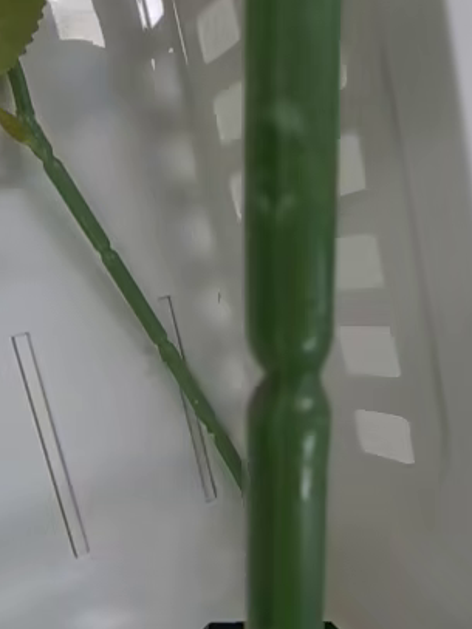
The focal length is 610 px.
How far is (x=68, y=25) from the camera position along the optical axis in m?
0.191

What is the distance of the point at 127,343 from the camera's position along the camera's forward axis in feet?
0.662

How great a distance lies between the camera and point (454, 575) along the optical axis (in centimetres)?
16.1

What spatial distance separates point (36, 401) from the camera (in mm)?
190

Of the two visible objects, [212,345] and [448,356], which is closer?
[448,356]

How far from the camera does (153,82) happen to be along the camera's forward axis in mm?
203

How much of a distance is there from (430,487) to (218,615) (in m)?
0.102

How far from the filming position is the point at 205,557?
216 millimetres

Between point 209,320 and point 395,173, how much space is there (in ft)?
0.294

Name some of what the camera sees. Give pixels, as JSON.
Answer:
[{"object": "green stem", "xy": [288, 306]}]

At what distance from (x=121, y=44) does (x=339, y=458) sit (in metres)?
0.150

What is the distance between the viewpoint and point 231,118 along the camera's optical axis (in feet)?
0.630

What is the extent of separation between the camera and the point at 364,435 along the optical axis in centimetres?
17.9

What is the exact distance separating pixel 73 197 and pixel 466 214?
0.116 m

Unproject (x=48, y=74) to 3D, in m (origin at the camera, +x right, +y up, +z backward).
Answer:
(-0.057, 0.073, -0.189)

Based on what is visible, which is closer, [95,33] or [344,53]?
[344,53]

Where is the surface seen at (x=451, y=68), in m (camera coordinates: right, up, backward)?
(0.046, 0.053, -0.130)

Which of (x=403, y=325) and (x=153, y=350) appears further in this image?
(x=153, y=350)
